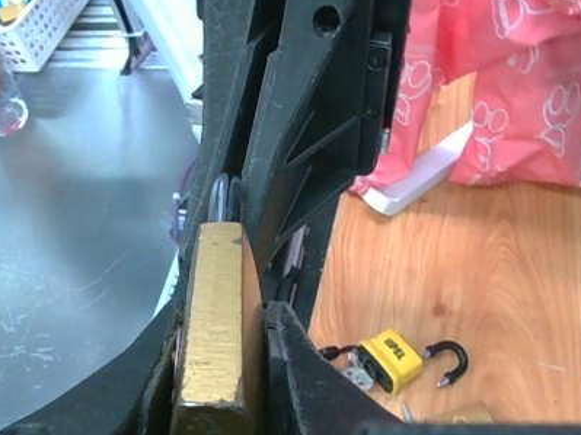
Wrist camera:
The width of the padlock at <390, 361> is 41mm.
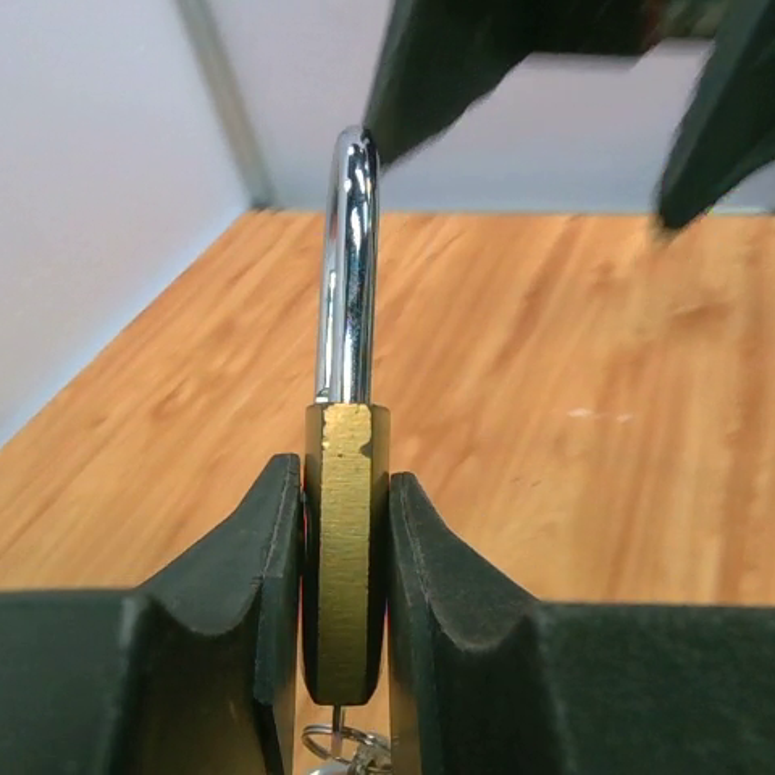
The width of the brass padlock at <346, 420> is 14mm.
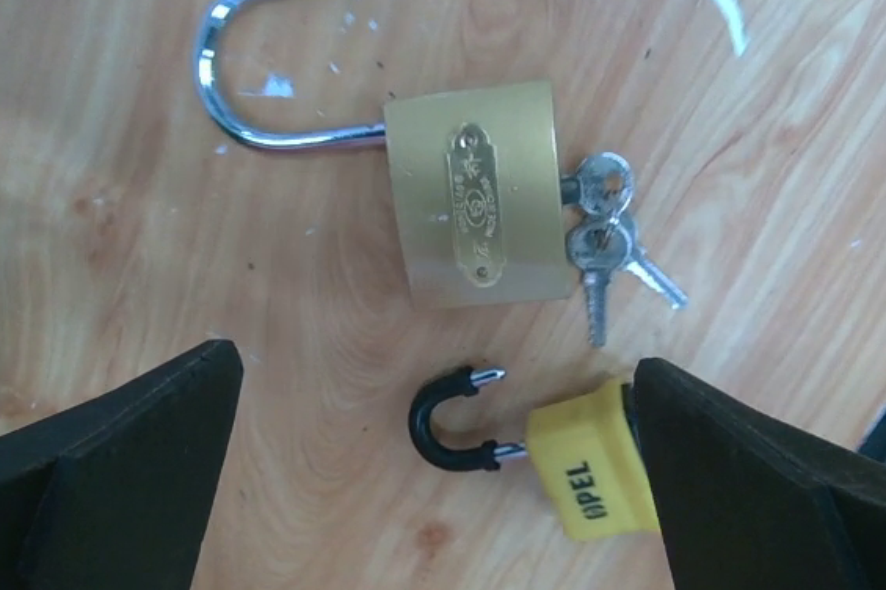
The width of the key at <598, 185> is 22mm.
